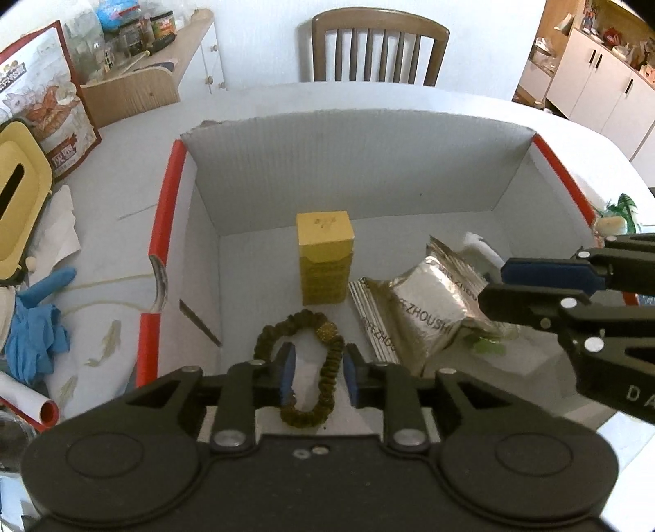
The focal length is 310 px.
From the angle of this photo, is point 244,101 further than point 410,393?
Yes

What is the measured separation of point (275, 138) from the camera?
6.81 inches

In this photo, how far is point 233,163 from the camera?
18.1 centimetres

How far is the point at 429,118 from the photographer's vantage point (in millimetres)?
177

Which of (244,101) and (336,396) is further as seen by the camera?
(244,101)

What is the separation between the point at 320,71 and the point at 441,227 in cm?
81.0

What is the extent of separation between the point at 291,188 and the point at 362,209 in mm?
65

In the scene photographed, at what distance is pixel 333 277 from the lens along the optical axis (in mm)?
178

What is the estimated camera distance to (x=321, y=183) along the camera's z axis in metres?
0.214

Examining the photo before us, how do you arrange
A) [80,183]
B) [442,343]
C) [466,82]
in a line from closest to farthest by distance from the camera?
[442,343]
[80,183]
[466,82]

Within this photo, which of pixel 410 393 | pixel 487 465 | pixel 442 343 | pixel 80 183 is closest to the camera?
pixel 487 465

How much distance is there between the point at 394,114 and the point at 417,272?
10.3cm

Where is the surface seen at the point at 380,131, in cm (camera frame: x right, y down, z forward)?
(3.9, -9.9, 18.3)

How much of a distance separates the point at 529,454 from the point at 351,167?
7.83 inches

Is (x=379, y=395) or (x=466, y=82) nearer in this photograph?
(x=379, y=395)

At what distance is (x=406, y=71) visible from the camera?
2.735ft

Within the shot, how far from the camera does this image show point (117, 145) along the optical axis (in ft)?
1.013

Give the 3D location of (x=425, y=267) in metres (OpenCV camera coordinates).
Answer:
(0.063, -0.008, 0.180)

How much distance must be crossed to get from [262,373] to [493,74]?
129.9 centimetres

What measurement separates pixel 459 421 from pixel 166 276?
0.118m

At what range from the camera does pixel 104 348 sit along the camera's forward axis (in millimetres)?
192

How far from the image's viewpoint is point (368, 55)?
2.547 ft

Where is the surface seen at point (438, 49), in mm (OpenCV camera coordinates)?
(367, -727, 707)
